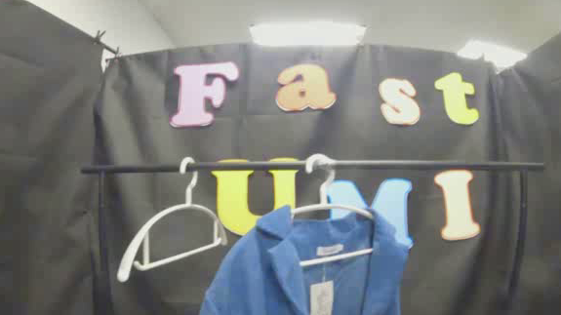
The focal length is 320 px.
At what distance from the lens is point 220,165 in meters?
0.57

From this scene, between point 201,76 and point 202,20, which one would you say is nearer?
point 201,76

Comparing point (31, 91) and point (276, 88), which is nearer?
point (31, 91)

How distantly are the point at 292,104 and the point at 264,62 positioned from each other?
0.870 ft

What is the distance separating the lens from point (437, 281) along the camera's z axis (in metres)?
1.04

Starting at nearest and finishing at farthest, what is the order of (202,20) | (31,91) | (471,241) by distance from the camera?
1. (31,91)
2. (471,241)
3. (202,20)

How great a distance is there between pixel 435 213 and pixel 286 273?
0.95 meters

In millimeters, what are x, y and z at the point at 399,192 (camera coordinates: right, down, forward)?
(473, 146, 1160)

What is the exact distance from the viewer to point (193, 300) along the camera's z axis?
965mm

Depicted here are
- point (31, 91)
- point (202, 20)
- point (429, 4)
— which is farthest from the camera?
point (202, 20)

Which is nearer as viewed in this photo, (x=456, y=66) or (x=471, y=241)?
(x=471, y=241)

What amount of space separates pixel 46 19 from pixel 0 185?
0.86 metres

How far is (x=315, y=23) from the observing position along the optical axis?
9.578 feet

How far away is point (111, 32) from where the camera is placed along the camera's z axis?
1845 mm

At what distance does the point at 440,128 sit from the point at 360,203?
20.89 inches

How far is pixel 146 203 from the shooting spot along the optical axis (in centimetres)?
107.0

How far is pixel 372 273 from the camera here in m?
0.55

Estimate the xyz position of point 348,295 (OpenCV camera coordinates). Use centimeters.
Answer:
(13.9, 29.6, 53.3)

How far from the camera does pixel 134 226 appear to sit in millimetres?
1032

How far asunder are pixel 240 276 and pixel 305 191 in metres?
0.78

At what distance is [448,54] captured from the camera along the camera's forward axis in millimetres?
1346

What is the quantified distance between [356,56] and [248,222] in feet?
3.17

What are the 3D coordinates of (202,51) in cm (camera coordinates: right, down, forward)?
(-34.7, -57.2, 134.5)
